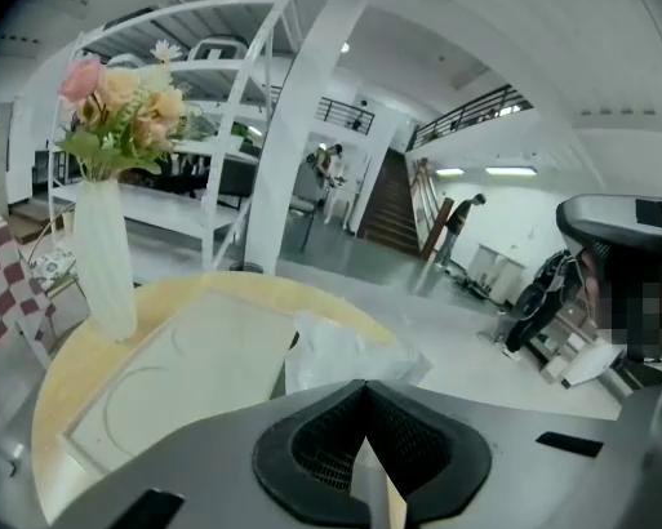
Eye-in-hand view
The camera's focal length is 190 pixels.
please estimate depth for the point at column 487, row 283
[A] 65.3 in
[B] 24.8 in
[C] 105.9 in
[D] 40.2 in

C

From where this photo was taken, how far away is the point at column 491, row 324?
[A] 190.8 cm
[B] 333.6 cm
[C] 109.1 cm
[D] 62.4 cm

A

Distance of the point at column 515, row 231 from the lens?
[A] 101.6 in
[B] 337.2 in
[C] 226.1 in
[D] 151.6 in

A

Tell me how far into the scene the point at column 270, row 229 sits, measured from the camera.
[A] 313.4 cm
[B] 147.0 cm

B

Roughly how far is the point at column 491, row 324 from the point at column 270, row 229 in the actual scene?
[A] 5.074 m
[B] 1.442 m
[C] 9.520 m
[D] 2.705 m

D

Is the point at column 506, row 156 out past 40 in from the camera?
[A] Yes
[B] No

A

